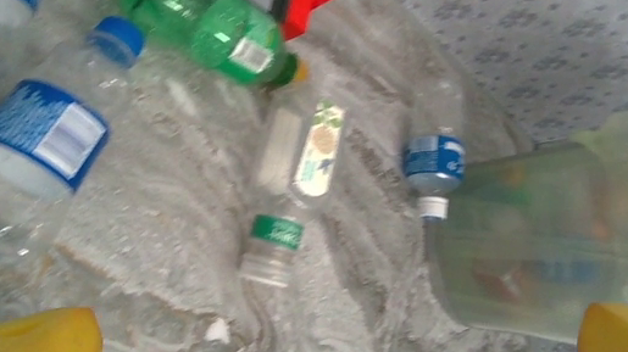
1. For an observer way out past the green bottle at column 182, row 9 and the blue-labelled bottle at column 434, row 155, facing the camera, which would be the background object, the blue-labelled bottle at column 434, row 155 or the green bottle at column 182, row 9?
the green bottle
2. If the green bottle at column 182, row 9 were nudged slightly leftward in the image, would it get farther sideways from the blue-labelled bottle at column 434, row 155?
yes
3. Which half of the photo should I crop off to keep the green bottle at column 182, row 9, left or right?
right
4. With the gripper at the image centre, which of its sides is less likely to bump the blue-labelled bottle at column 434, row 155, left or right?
left
